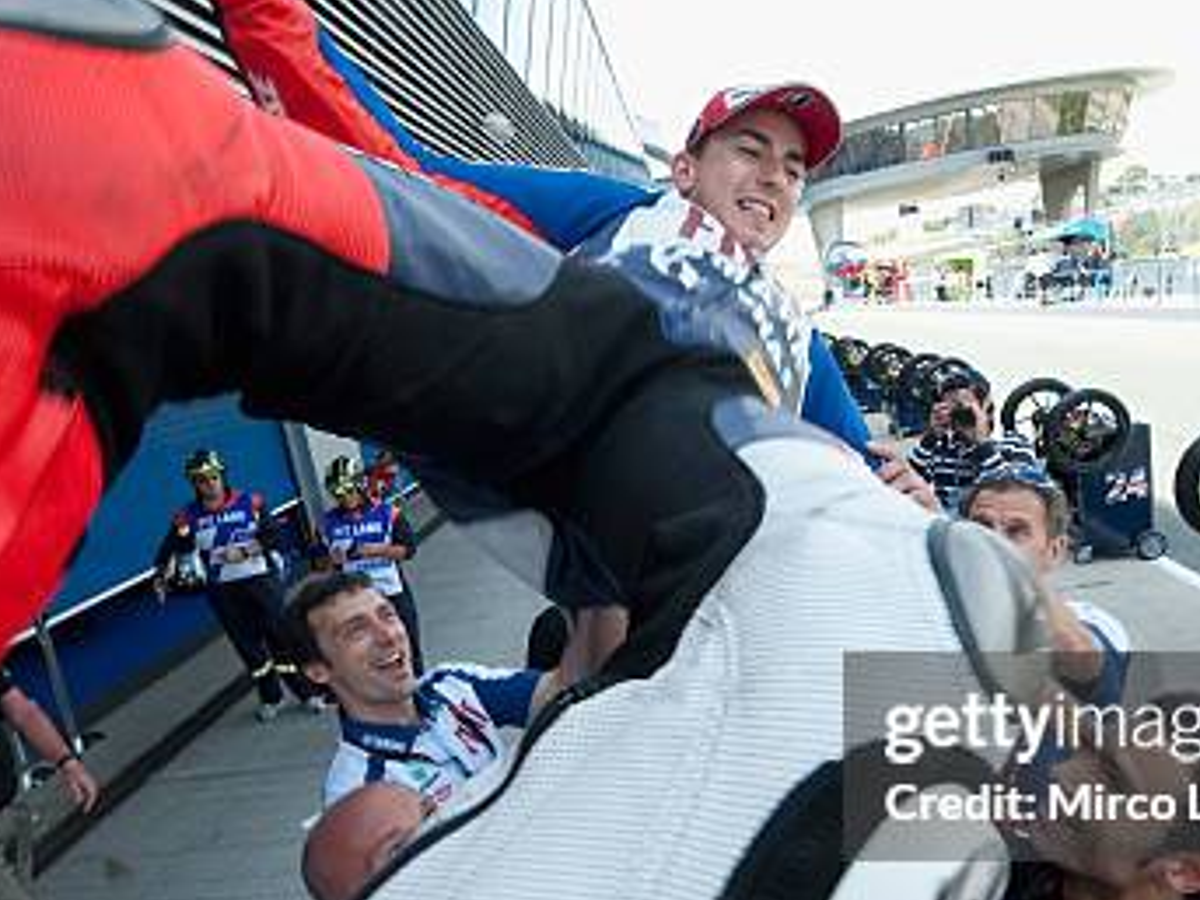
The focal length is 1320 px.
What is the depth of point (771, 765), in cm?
85.5
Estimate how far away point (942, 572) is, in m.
0.91
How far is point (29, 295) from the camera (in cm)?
80.7
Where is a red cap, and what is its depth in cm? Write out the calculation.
Location: (788, 106)
Opposite edges: (704, 106), (841, 124)
Size in pixels = √((841 − 704)² + (124 − 106)²) = 138 px
Actual size ≈ 19.0 cm
Distance from the camera = focal length × actual size / size in pixels = 1320 × 19.0 / 138 = 181.7 cm
